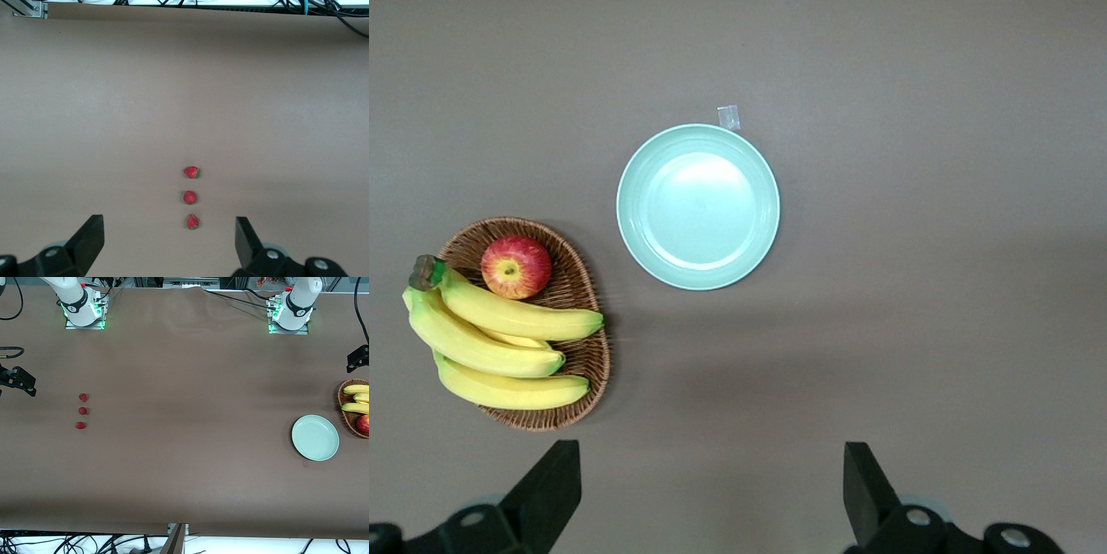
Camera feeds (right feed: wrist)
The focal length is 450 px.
Estimate how far from the lens the point at 515,54 is. Reply in plain English.
Answer:
21.1 inches or so.
What's the 3D distance the brown wicker basket @ 589,348 to the red apple @ 515,267? Reply in plain English.
Answer:
My estimate is 5.4 inches.
What is the depth value of the point at 444,44? Reply in plain English.
Answer:
21.1 inches.
Along the viewing direction, how far away is the red apple @ 515,267? Reply in plain English.
Answer:
The depth is 20.1 inches.
